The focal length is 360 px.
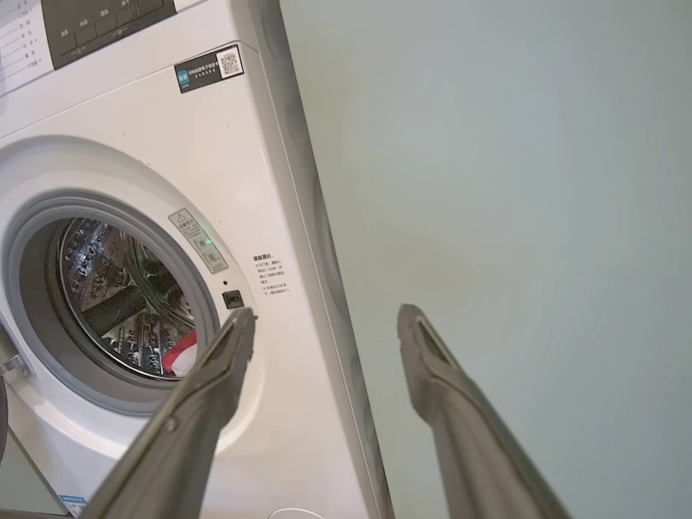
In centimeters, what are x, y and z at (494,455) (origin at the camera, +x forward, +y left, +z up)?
(6.5, -2.7, -3.6)

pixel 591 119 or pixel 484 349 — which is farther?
pixel 484 349

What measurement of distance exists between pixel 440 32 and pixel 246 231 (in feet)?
0.822

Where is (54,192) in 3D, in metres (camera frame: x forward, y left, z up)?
(0.393, 0.349, 0.080)

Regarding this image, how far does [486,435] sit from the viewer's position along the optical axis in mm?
69

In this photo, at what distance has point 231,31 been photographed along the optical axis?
303 mm

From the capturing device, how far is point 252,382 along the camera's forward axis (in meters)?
0.442

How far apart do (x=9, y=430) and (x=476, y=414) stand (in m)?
0.837

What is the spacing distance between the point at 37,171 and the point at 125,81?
17.0cm

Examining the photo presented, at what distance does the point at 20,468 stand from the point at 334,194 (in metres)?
0.809

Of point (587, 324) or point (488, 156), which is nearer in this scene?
point (488, 156)

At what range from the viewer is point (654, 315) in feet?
1.173

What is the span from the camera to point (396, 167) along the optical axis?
13.09 inches

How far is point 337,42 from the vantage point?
0.304 metres

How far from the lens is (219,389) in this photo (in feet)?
0.253

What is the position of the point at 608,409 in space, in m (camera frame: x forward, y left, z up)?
(0.399, -0.290, -0.167)

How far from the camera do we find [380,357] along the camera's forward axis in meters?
0.402

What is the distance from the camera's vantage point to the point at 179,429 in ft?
0.214

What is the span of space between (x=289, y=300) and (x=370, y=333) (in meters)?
0.096

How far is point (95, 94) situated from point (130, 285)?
21.28 inches
